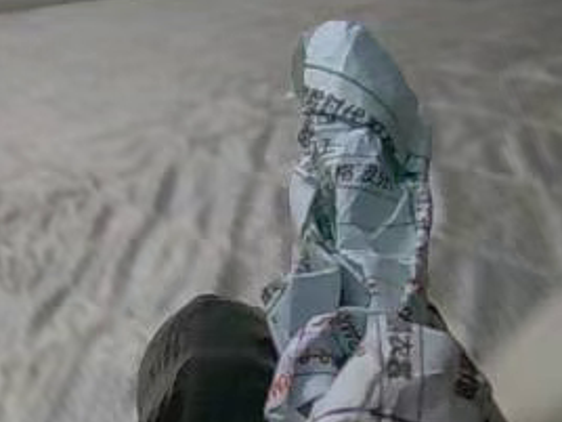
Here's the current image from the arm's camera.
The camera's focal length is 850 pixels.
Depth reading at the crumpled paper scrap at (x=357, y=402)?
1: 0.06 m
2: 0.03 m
1: 0.06 m

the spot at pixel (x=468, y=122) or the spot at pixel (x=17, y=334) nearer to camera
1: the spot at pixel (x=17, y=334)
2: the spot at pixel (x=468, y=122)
1: the spot at pixel (x=17, y=334)

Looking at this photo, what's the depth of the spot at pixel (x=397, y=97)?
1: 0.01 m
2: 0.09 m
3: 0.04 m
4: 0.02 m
2: 0.09 m

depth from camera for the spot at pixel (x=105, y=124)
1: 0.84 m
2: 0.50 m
1: 0.84 m

